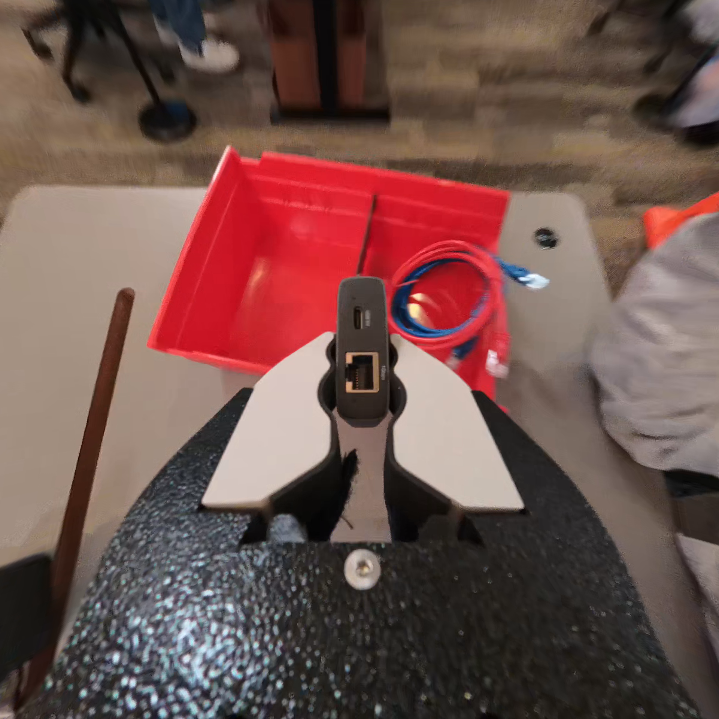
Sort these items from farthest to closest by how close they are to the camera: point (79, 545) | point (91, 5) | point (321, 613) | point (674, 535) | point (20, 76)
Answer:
point (20, 76)
point (91, 5)
point (674, 535)
point (79, 545)
point (321, 613)

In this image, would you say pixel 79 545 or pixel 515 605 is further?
pixel 79 545

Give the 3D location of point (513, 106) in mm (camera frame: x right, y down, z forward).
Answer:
(776, -1273, 1515)

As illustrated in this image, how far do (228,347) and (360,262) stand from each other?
17.3 centimetres

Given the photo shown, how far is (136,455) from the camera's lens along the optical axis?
0.303m

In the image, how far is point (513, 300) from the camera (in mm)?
372

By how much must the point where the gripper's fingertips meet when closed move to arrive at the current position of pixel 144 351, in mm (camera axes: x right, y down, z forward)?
(-240, 0, 192)

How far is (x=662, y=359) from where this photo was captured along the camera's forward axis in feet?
0.862

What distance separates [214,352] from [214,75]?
1922mm

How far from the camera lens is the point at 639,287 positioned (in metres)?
0.277

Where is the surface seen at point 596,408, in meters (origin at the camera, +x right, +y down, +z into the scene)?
(0.267, 0.055, 0.339)

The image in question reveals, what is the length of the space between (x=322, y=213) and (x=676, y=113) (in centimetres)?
222.8

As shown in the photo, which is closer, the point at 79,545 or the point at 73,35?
the point at 79,545

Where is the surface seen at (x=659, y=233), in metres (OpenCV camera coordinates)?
(1.223, -0.515, 1.230)

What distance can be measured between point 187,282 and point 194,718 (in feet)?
0.924

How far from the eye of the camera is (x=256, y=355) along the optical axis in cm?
33.6

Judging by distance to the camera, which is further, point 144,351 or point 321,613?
point 144,351

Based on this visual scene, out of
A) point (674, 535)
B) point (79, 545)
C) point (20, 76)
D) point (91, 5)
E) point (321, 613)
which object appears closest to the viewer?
point (321, 613)

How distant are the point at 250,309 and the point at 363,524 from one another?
26.2 centimetres

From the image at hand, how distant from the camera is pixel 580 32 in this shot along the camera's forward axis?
5.639 feet

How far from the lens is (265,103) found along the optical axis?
1.454 meters

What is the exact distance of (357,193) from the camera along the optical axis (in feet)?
1.027

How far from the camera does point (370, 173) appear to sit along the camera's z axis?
293mm

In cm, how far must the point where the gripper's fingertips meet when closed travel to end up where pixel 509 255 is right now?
34.0

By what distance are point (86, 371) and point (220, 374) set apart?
0.467ft

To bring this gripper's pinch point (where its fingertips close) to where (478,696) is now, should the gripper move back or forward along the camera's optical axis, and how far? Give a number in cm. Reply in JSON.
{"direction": "back", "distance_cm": 10.6}

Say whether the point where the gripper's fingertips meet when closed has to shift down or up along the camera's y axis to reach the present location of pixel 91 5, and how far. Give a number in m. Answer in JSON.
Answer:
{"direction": "up", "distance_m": 1.487}
